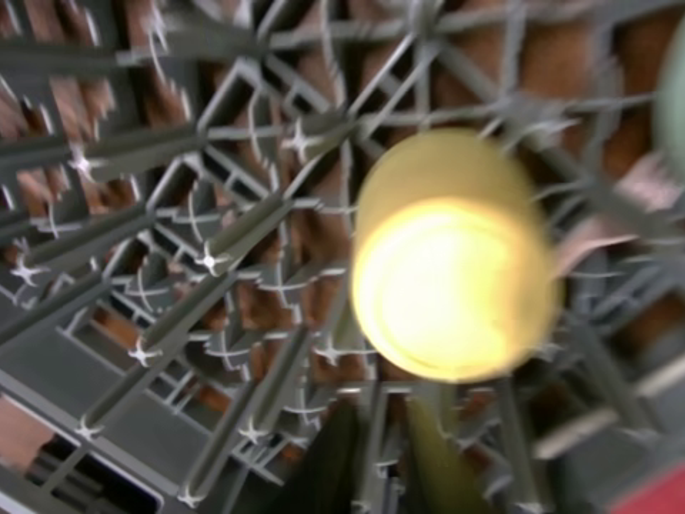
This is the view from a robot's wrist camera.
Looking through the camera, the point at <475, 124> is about 21.4 cm away.
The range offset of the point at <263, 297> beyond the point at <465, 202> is 14.6 cm.
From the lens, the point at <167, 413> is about 30.5 cm away.
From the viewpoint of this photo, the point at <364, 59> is 21.2 cm away.
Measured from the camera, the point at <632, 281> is 21.9 cm away.
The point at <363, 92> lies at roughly 21.4 cm from the camera.
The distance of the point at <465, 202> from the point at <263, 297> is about 17.0 cm.
